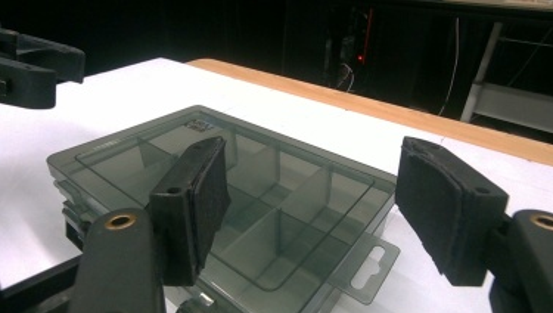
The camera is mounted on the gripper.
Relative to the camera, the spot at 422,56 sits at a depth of 1.446 metres.
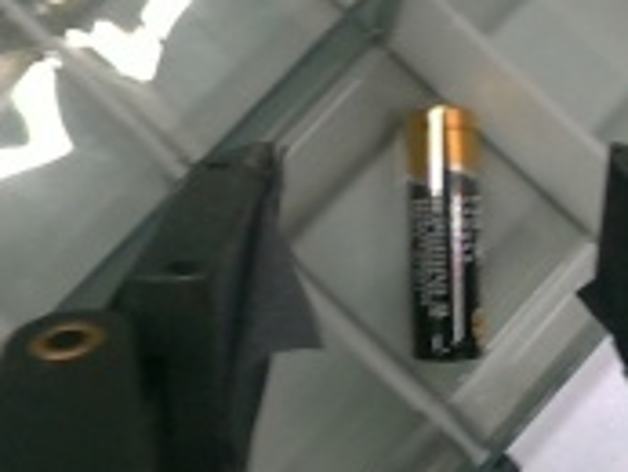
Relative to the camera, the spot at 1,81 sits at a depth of 0.164 metres.
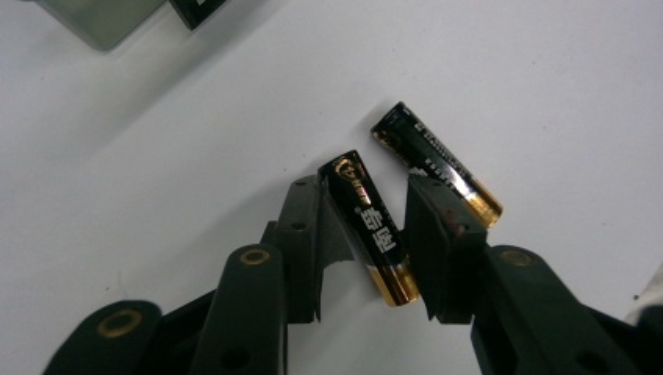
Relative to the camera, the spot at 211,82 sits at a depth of 0.108 metres.
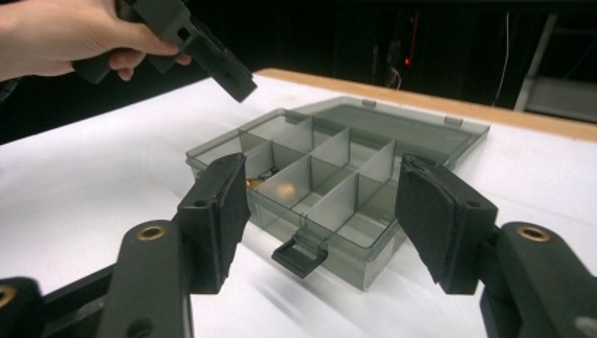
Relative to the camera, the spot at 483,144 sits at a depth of 0.340 metres.
